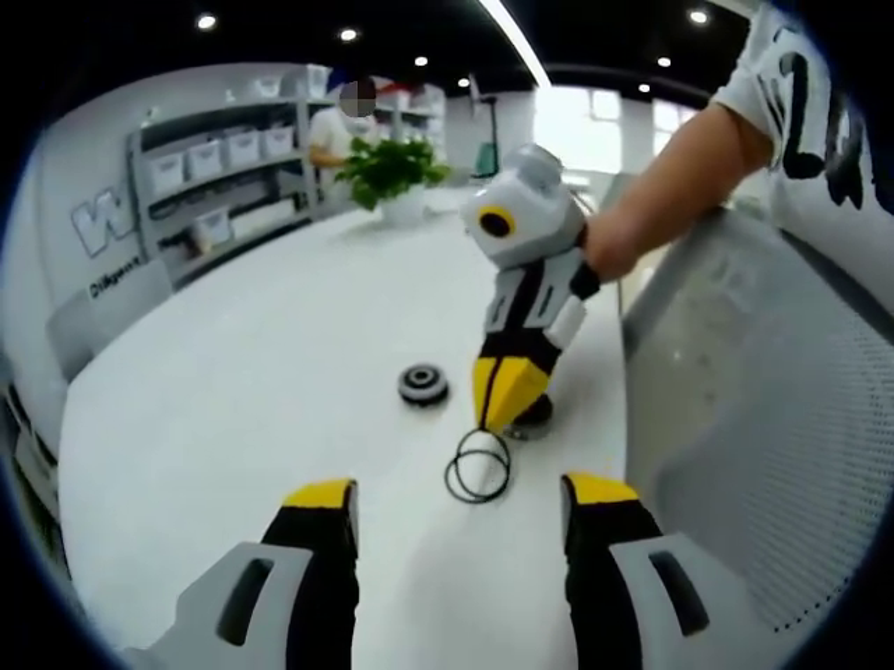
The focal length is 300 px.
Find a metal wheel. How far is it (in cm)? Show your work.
Location: (421, 384)
Edges: (398, 385), (447, 385)
Span in pixels = 447 - 398 = 49 px
Actual span ≈ 4.0 cm
Depth = focal length · actual span / span in pixels = 300 · 4.0 / 49 = 24.5 cm
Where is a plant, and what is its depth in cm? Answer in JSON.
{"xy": [390, 168], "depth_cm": 73.5}
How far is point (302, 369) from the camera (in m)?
0.295
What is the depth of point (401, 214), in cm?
84.2
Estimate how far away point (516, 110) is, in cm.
374.9
